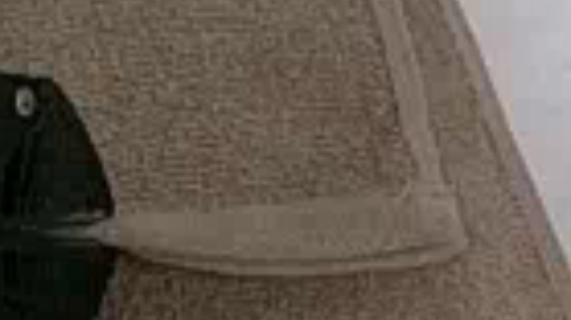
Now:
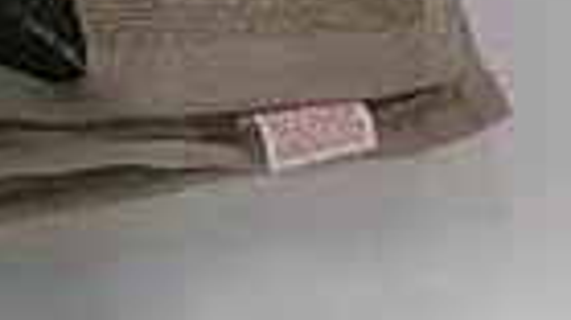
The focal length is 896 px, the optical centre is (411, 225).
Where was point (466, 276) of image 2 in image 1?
out of view
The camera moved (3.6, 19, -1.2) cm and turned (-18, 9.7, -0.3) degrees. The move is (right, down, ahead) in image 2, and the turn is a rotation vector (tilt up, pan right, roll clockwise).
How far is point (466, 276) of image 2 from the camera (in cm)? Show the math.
In image 1: out of view, so can't triangulate
Depth by eye ≈ 25.2 cm
